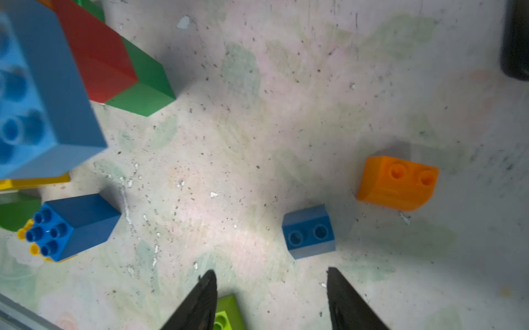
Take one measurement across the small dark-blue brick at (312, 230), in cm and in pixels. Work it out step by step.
Physical size ≈ 3.1 cm
Endpoints: (284, 238), (331, 226)
Apparent size = √((331 − 284)² + (238 − 226)²) = 49 px
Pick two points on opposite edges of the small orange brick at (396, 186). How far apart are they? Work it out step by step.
Physical size ≈ 3.4 cm
Endpoints: (391, 208), (404, 159)
Apparent size = √((404 − 391)² + (208 − 159)²) = 51 px
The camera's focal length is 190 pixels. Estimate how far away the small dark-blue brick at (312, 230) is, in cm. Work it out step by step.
Depth = focal length × physical size ÷ apparent size = 190 × 3.1 ÷ 49 = 12.0 cm
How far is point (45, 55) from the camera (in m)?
0.07
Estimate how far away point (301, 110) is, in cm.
14.6
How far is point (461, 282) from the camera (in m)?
0.13
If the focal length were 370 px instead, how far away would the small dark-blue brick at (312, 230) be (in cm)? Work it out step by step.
Depth = focal length × physical size ÷ apparent size = 370 × 3.1 ÷ 49 = 23.4 cm
